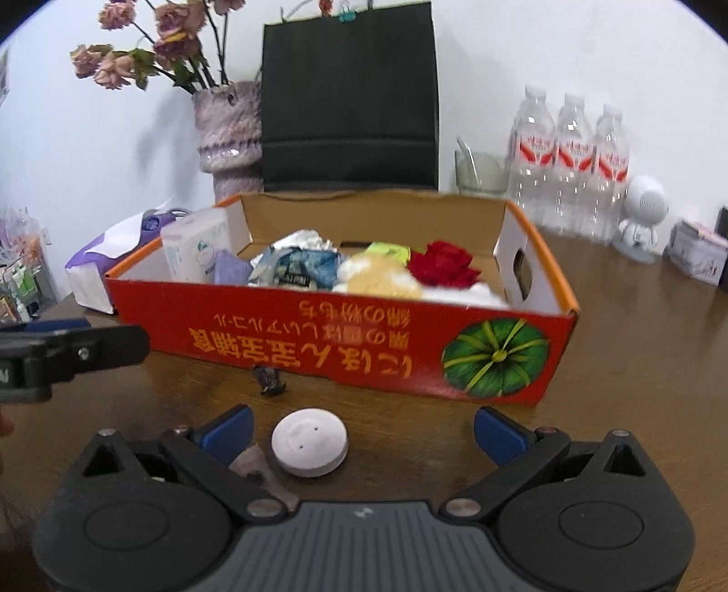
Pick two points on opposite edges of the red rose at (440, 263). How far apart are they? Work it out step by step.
Actual span ≈ 4.5 cm
Endpoints: (409, 261), (468, 266)
Span in pixels = sqrt((468 - 409)^2 + (266 - 261)^2) = 59 px
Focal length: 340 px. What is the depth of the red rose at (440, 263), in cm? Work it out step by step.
Distance = focal length * actual span / span in pixels = 340 * 4.5 / 59 = 25.9 cm
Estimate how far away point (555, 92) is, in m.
0.356
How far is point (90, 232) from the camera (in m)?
0.831
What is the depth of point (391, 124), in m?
0.373
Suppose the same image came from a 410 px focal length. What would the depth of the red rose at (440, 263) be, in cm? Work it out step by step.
Distance = focal length * actual span / span in pixels = 410 * 4.5 / 59 = 31.3 cm
